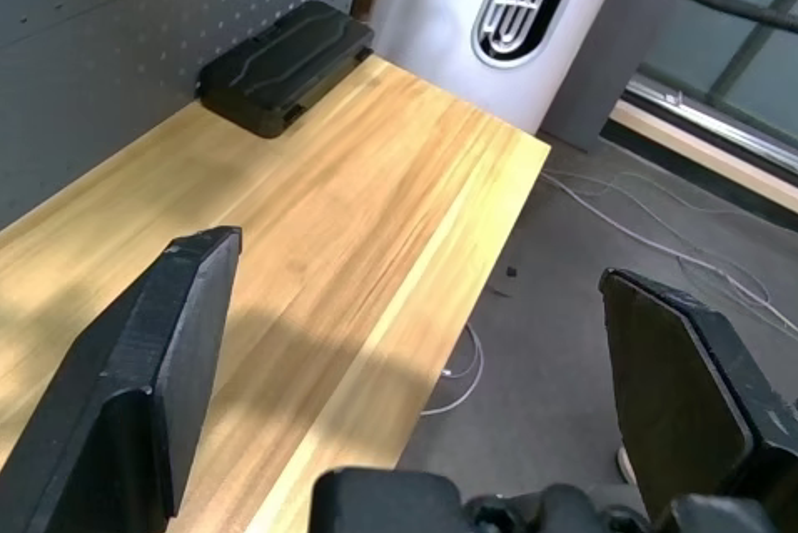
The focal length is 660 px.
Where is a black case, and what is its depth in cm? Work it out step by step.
Position in the image: (281, 69)
Edge pixels: (257, 33), (317, 101)
Size in pixels = √((317 − 257)² + (101 − 33)²) = 91 px
True size ≈ 8.3 cm
Distance = focal length × true size / size in pixels = 660 × 8.3 / 91 = 60.2 cm
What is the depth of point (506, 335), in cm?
128.8
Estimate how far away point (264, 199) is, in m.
0.514
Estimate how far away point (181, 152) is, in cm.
51.6
